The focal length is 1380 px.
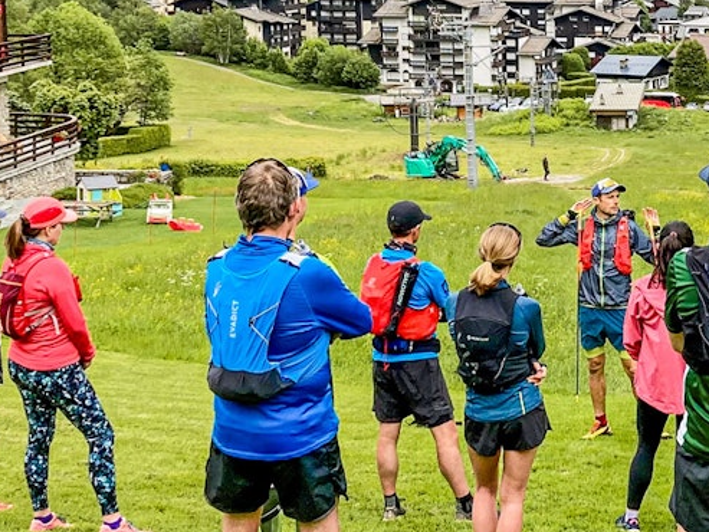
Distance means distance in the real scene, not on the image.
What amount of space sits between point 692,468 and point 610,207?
228 inches

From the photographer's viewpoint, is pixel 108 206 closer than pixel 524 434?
No

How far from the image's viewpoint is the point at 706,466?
5950 millimetres

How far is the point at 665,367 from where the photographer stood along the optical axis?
919 cm

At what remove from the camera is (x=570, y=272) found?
84.7ft

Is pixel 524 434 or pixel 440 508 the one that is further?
pixel 440 508

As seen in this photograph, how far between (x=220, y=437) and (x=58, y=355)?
10.0 feet

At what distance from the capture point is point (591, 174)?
2628 inches

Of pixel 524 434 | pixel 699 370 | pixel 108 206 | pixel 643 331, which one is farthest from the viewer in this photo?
pixel 108 206

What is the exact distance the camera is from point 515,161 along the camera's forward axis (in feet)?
254

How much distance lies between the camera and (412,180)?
57.0 m

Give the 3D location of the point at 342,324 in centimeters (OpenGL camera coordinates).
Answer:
(-4, -25, -622)

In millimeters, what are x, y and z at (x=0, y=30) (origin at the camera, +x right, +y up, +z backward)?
(-11547, 7913, -48838)

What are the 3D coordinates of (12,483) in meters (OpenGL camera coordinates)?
(-2.54, -1.65, -11.33)

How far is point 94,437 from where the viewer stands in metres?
9.39

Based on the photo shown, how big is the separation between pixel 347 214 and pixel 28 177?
48.8 ft

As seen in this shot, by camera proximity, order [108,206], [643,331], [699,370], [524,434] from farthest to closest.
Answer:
[108,206] > [643,331] > [524,434] > [699,370]

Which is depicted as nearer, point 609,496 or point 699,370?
point 699,370

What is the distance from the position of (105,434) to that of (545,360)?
9390mm

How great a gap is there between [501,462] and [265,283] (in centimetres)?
272

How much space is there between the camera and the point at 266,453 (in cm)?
628

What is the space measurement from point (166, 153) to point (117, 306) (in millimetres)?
58440

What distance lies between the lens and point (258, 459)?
248 inches
